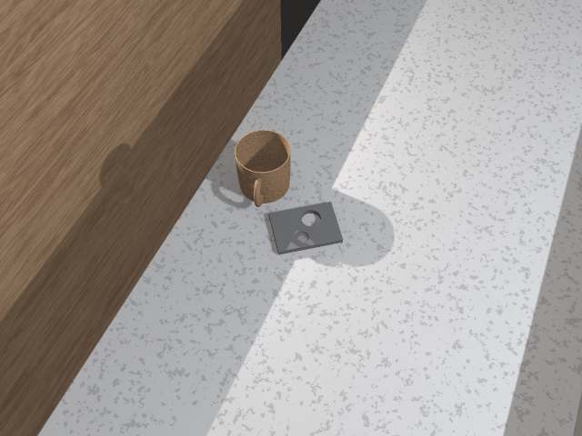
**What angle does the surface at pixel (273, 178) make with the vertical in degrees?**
1

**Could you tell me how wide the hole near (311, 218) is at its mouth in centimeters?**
3

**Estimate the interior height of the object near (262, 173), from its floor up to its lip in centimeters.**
8

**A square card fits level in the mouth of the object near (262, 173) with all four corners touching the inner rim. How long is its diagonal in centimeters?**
9

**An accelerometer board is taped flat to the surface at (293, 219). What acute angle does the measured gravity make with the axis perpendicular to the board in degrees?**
0

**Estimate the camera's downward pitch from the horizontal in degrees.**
56

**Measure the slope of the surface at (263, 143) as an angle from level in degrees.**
89

